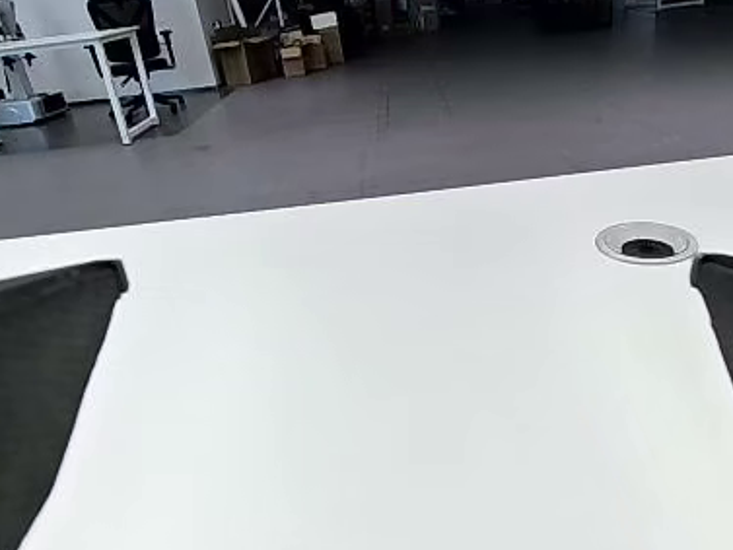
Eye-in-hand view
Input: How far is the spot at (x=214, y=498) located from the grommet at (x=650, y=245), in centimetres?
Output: 31.8
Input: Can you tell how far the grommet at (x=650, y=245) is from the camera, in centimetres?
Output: 39.4
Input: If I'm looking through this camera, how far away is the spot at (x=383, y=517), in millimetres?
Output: 226
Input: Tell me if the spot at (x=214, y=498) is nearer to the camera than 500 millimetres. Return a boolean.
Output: true
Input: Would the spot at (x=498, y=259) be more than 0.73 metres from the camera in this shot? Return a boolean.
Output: false
